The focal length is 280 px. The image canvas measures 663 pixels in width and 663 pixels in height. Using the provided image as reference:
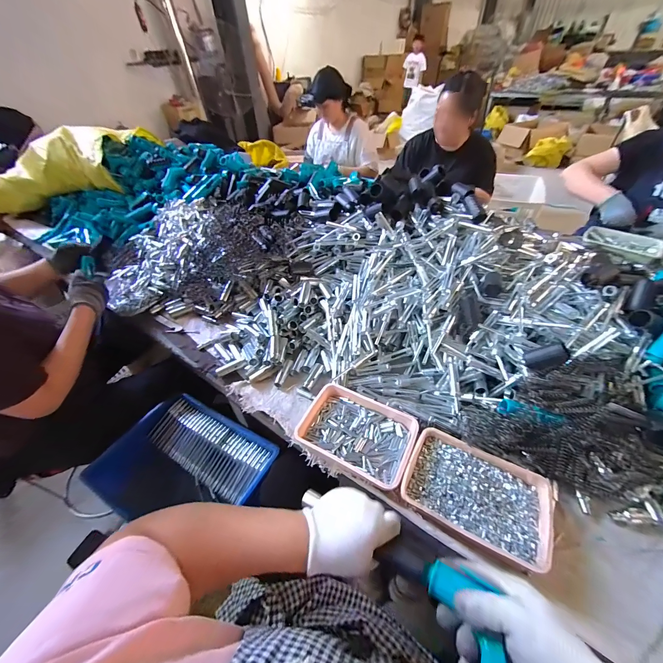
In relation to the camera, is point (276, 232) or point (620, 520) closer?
point (620, 520)

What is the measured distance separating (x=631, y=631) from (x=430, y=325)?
492 millimetres

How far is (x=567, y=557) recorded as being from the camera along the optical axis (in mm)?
408

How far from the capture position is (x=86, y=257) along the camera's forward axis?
2.530 feet

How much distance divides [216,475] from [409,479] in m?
0.538

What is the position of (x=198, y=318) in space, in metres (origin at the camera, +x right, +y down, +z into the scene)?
(-0.377, -0.038, 0.810)

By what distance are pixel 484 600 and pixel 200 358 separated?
0.681 metres

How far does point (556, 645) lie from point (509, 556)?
159 millimetres

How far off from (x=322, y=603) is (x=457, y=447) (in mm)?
339

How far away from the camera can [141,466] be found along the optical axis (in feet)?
2.658

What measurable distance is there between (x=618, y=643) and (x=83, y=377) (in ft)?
3.707

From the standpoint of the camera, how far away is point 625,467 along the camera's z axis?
456mm

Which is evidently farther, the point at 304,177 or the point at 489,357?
the point at 304,177

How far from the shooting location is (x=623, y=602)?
0.374 m

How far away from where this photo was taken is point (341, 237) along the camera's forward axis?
749 millimetres

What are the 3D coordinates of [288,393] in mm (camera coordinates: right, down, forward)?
(-95, 136, 622)

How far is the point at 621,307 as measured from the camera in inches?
21.31

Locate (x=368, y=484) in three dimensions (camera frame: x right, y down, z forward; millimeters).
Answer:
(62, 255, 476)

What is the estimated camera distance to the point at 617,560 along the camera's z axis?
40.4 centimetres

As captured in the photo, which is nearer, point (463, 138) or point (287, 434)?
point (287, 434)

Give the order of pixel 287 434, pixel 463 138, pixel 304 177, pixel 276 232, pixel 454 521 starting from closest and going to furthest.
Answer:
1. pixel 454 521
2. pixel 287 434
3. pixel 276 232
4. pixel 304 177
5. pixel 463 138

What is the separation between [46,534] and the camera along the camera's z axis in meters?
1.080

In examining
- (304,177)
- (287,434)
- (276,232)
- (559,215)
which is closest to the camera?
(287,434)
